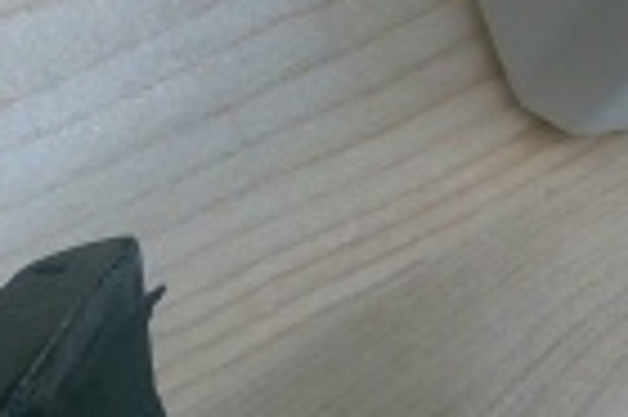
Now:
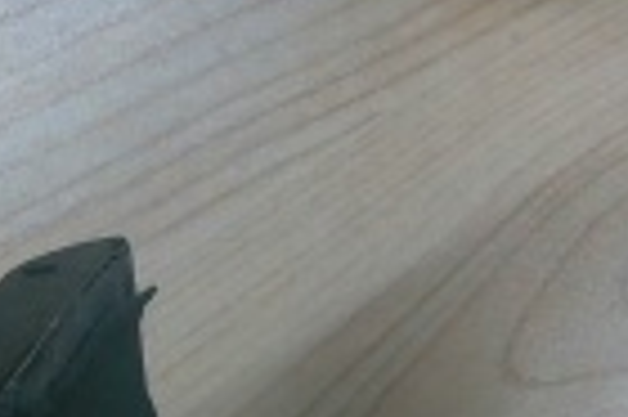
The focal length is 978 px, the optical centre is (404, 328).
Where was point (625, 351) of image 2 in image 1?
out of view
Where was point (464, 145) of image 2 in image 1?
[502, 289]
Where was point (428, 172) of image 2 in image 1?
[468, 314]
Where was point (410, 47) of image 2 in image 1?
[454, 199]
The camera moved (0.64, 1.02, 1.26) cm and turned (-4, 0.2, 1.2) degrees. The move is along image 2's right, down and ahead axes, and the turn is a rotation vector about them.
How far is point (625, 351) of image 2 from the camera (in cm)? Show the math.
Match in image 1: out of view, so can't triangulate
Depth ≈ 15.6 cm
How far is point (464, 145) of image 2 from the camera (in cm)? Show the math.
Match in image 1: (502, 289)
Lens distortion: small
Corrected for the turn = (502, 289) rotated by (4, -0.2, -1.2) degrees = (498, 218)
Shift in y = 218 - 145 = 73 px
Pixels from centre = 218 - 328 = -110 px
Depth = (focal length * move down - pixels from centre * move ahead) / shift = (978 * 1.02 - (-110) * 1.26) / 73 = (997.56 - (-138.6)) / 73 = 1136.16 / 73 = 15.6 cm
